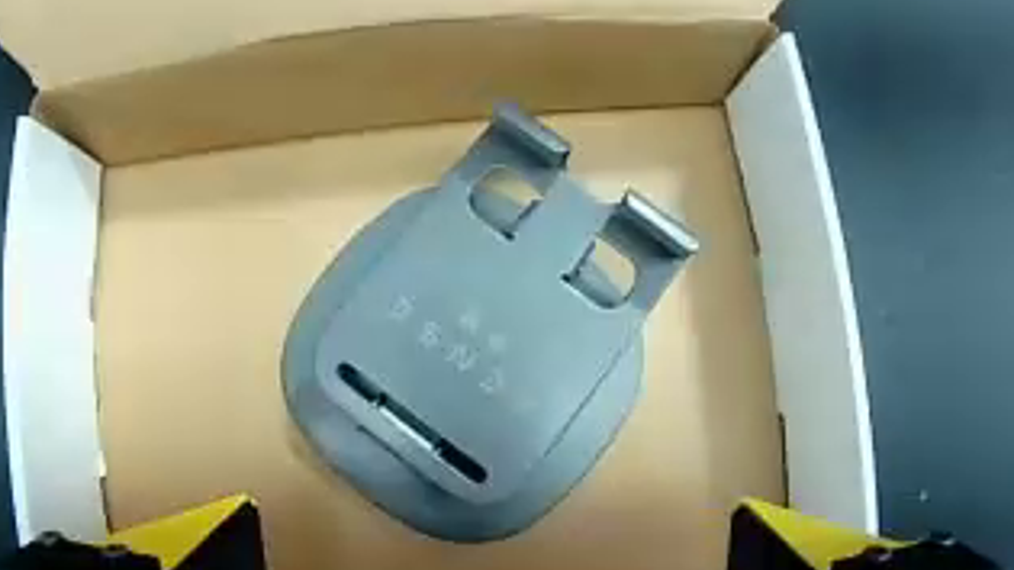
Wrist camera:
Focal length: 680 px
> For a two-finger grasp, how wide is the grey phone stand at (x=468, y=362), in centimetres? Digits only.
8.3
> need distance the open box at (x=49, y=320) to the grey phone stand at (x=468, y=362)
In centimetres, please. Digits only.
10.8
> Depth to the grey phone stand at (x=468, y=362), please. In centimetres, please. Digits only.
14.9
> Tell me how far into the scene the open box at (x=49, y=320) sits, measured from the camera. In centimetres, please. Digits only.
14.7
